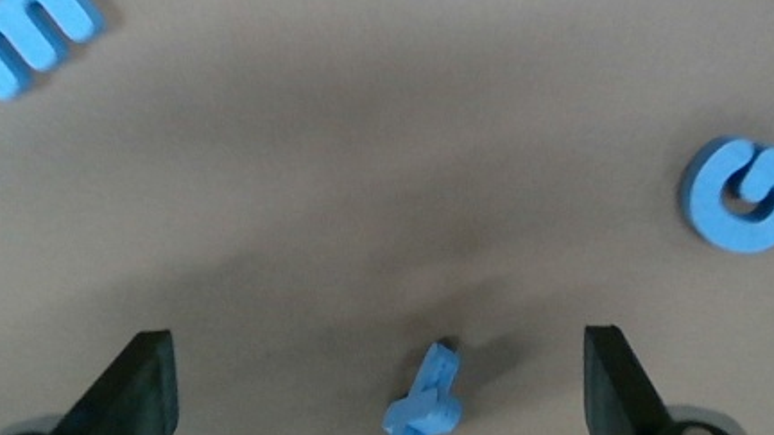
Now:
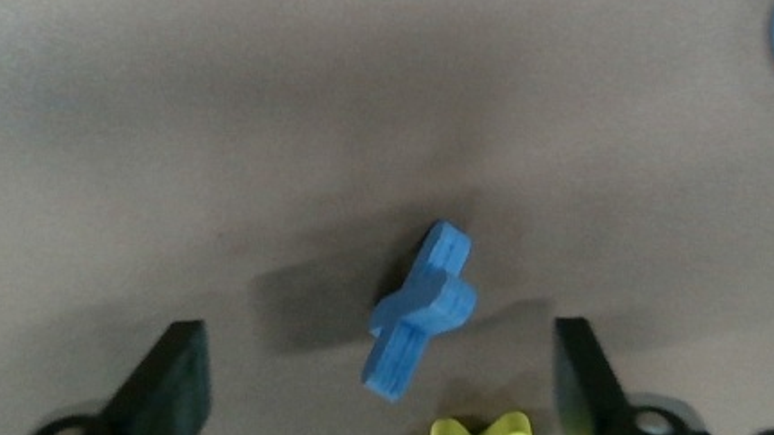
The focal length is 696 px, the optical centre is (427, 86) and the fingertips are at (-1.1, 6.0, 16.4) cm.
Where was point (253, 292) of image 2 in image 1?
[293, 397]
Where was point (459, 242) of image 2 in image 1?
[450, 362]
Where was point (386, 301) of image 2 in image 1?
[395, 406]
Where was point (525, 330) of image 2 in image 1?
[504, 425]
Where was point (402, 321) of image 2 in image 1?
[407, 425]
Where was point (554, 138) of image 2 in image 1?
[525, 271]
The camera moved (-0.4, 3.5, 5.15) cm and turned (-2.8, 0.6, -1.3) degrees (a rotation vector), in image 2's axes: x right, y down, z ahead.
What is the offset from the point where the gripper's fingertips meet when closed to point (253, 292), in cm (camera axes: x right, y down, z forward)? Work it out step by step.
Same point in image 1: (293, 397)
Lens distortion: small
With the camera's turn undone = (293, 397) rotated by (2.8, -0.6, 1.3) degrees = (282, 355)
Shift in y = 355 - 292 = 63 px
Pixels from centre = 355 - 86 = 269 px
Depth = (focal length × move down - pixels from centre × move ahead) / shift = (696 × 3.5 - 269 × 5.15) / 63 = (2436 - 1385.35) / 63 = 1050.65 / 63 = 16.7 cm
Right of the camera = (x - centre x) × depth / focal length = (253 - 427) × 16.7 / 696 = -4.2 cm
Down from the camera = (y - centre y) × depth / focal length = (292 - 86) × 16.7 / 696 = 4.9 cm
From the fingertips = (right, down, depth) - fingertips = (-4.2, 4.9, 16.7) - (-1.1, 6.0, 16.4) = (-3.1, -1.1, 0.3) cm
Between the fingers? maybe
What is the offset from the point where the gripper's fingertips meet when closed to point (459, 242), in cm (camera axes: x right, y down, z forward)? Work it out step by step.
Same point in image 1: (450, 362)
Lens distortion: small
With the camera's turn undone = (450, 362) rotated by (2.8, -0.6, 1.3) degrees = (437, 324)
Shift in y = 324 - 242 = 82 px
Pixels from centre = 324 - 86 = 238 px
Depth = (focal length × move down - pixels from centre × move ahead) / shift = (696 × 3.5 - 238 × 5.15) / 82 = (2436 - 1225.7) / 82 = 1210.3 / 82 = 14.8 cm
Right of the camera = (x - centre x) × depth / focal length = (459 - 427) × 14.8 / 696 = 0.7 cm
Down from the camera = (y - centre y) × depth / focal length = (242 - 86) × 14.8 / 696 = 3.3 cm
From the fingertips = (right, down, depth) - fingertips = (0.7, 3.3, 14.8) - (-1.1, 6.0, 16.4) = (1.8, -2.7, -1.6) cm
Between the fingers? no
